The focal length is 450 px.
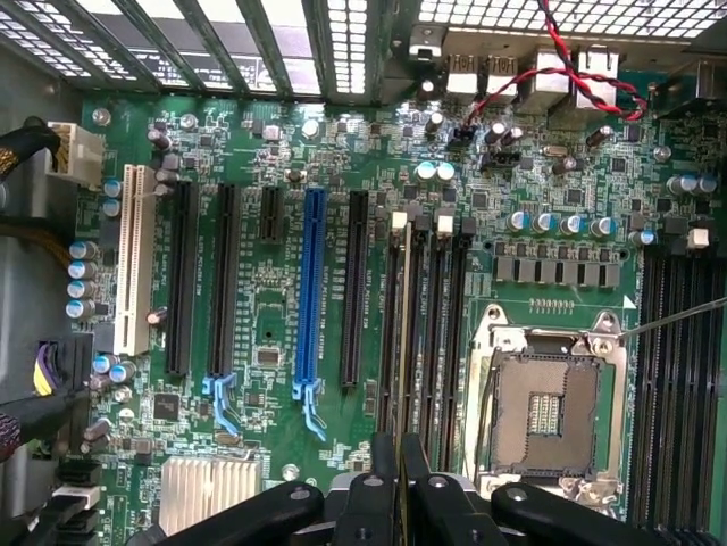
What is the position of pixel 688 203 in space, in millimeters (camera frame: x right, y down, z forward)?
(160, -37, 217)

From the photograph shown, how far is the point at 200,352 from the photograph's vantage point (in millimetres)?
215

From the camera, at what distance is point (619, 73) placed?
204 millimetres

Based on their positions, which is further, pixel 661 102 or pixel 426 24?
pixel 661 102

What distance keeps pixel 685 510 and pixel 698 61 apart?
20.7cm

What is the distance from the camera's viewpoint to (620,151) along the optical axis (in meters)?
0.217

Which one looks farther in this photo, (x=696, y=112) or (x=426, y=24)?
(x=696, y=112)

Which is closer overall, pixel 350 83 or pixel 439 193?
pixel 350 83

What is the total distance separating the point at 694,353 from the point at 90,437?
28.9cm

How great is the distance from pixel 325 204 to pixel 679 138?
0.177 metres

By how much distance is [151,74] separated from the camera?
19.7 centimetres

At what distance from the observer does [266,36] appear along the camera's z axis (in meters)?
0.159

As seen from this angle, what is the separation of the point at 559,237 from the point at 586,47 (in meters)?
0.083

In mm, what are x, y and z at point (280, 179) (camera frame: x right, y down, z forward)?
(-40, -48, 215)

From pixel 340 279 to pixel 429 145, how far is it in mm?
78

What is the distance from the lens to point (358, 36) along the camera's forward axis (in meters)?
0.154

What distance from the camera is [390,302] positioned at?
0.215 metres

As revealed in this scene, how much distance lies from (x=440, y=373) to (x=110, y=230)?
0.172 m

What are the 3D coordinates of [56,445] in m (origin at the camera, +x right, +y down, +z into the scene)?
(-0.133, 0.073, 0.192)

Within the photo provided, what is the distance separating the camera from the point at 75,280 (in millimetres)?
214

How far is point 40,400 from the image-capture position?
6.19 inches
